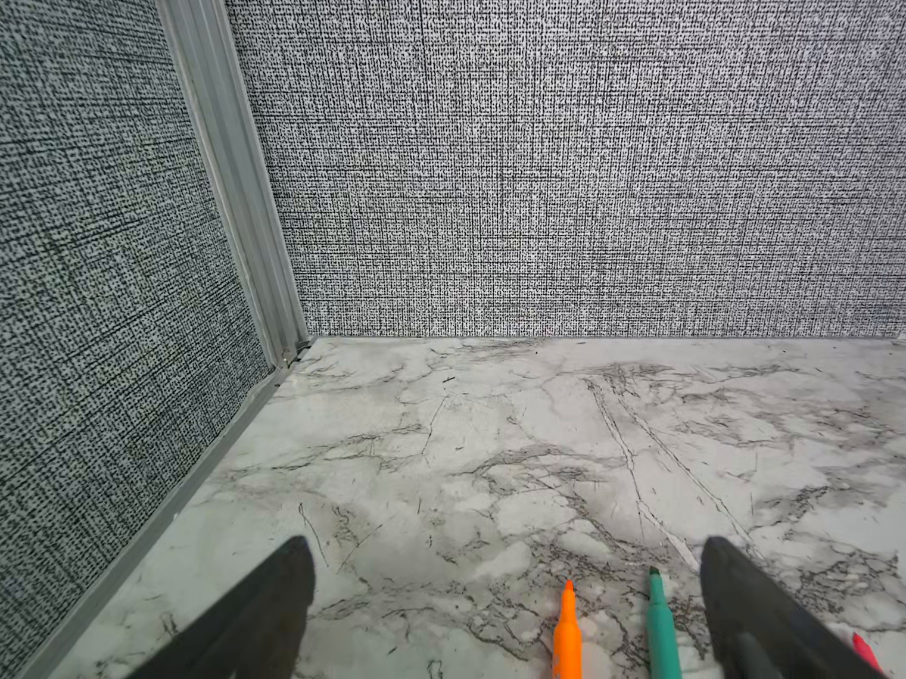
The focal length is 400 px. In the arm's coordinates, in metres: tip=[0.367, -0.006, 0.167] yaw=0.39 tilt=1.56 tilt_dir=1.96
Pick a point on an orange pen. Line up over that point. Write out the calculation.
Orange pen: at (565, 632)
Going straight down, the gripper lands: below the picture
Gap right in the picture ≈ 0.035 m
Gap up in the picture ≈ 0.060 m
Picture right, in the arm's axes = (cos(yaw), sin(yaw)) = (cos(0.39), sin(0.39)) = (0.925, 0.380)
Picture up, in the arm's axes = (-sin(yaw), cos(yaw)) = (-0.380, 0.925)
Move = gap right × picture right + gap up × picture up = 0.035 × (0.925, 0.380) + 0.060 × (-0.380, 0.925) = (0.010, 0.069) m
Target = tip + move = (0.367, -0.006) + (0.010, 0.069) = (0.377, 0.063) m
Length of the move = √(0.010² + 0.069²) = 0.070 m
Lined up already (within 0.02 m)? 0.070 ≥ 0.02, so no
